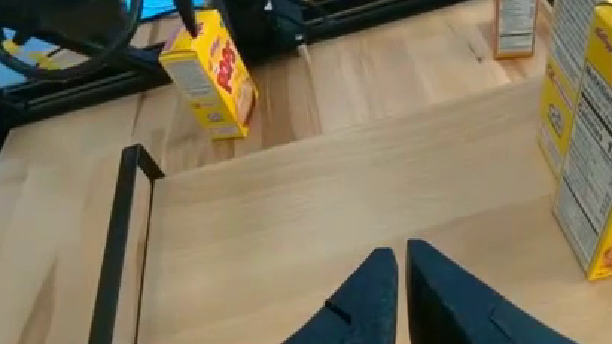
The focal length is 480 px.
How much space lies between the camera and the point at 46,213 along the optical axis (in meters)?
0.561

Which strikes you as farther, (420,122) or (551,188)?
(420,122)

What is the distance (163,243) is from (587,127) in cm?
23.7

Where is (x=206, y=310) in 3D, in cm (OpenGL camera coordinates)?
(-5.2, -7.4, -26.2)

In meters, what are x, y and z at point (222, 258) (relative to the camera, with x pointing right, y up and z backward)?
(-0.047, -0.049, -0.280)

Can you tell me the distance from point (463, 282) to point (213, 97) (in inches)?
18.20

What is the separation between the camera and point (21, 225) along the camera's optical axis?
0.559 meters

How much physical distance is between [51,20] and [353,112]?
303mm

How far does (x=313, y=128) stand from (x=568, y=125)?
33.9 centimetres

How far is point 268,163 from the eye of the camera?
1.044 feet

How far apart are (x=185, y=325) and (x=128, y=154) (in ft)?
0.371

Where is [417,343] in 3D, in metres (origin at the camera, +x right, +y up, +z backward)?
(0.021, -0.032, -0.088)

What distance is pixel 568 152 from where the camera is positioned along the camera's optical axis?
0.202 meters

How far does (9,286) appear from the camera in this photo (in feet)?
1.660

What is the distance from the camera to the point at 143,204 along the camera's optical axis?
11.92 inches

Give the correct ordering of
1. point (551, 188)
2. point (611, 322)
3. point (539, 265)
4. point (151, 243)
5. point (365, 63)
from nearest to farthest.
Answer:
point (611, 322) → point (539, 265) → point (551, 188) → point (151, 243) → point (365, 63)

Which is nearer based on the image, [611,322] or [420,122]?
[611,322]

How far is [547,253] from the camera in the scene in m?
0.228

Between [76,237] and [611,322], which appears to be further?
[76,237]

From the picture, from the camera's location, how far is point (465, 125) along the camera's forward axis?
29.4 centimetres

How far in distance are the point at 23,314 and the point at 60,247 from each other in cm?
7.2

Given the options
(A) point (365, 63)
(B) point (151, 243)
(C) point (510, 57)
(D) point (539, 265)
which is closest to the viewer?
(D) point (539, 265)

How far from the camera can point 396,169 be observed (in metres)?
0.287
